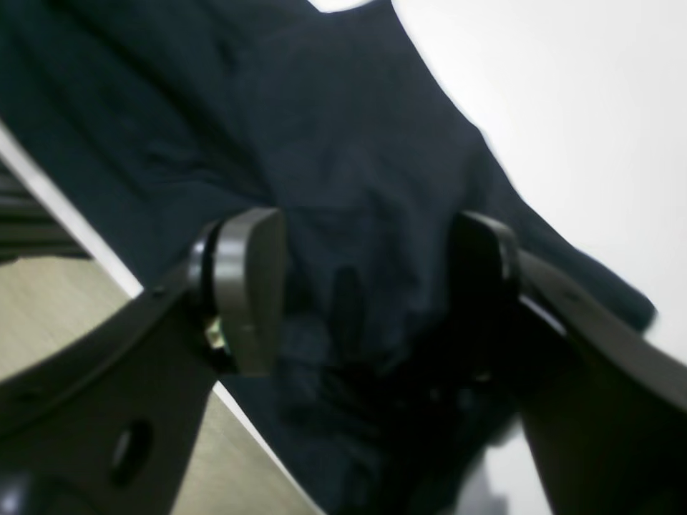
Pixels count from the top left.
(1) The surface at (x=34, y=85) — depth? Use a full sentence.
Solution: The camera sees the surface at (x=34, y=85) at a depth of 275 millimetres.
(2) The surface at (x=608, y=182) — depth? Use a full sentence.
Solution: The camera sees the surface at (x=608, y=182) at a depth of 233 millimetres.
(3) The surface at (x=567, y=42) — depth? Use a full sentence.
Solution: The camera sees the surface at (x=567, y=42) at a depth of 232 millimetres.
